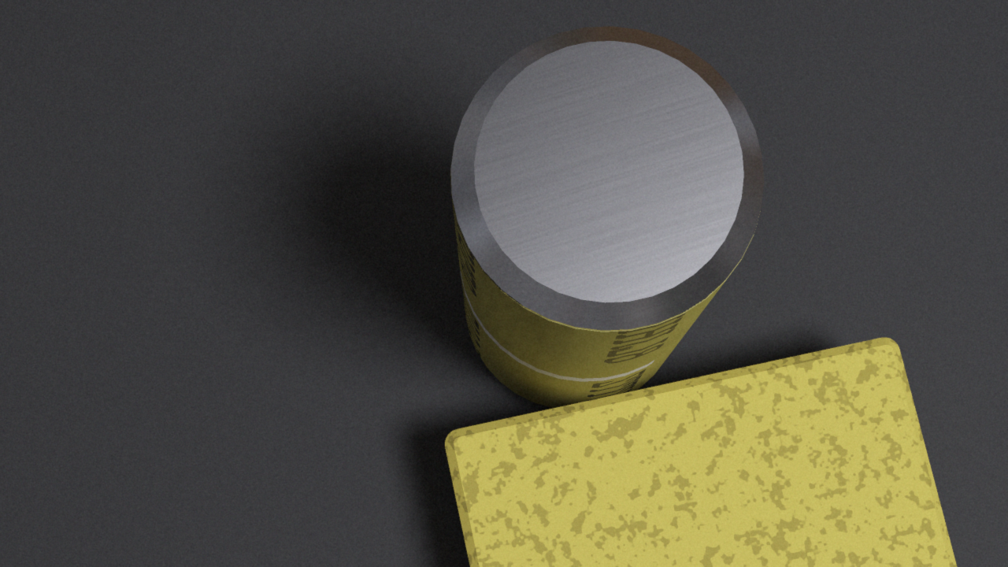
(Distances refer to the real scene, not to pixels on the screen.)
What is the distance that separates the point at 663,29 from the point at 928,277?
0.301 ft

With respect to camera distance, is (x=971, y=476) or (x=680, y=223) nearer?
(x=680, y=223)

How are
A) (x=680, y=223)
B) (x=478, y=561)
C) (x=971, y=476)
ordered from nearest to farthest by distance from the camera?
(x=680, y=223) → (x=478, y=561) → (x=971, y=476)

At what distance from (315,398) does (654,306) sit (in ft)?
0.493

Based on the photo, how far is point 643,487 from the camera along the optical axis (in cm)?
35.6

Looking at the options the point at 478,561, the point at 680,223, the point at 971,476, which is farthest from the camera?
the point at 971,476

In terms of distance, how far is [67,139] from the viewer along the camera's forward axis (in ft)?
1.336

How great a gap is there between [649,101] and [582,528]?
0.120m

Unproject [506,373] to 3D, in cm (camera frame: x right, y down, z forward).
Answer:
(0.1, 2.1, 36.8)

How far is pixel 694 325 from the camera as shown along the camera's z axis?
1.310 ft

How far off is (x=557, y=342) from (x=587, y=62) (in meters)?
0.051

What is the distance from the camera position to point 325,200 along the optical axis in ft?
1.328

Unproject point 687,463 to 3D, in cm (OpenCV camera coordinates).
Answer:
(4.1, 4.0, 35.7)

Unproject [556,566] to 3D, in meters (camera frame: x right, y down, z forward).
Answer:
(0.011, 0.062, 0.353)

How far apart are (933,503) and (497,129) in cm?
14.9

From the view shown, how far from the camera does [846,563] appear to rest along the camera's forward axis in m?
0.354

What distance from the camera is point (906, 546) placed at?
0.354 metres

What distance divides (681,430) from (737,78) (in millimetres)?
102

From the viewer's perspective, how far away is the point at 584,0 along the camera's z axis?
0.415 metres

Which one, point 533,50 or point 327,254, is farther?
point 327,254

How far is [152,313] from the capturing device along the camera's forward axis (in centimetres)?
39.9

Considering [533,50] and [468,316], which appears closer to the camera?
[533,50]

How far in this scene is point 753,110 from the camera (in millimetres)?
409
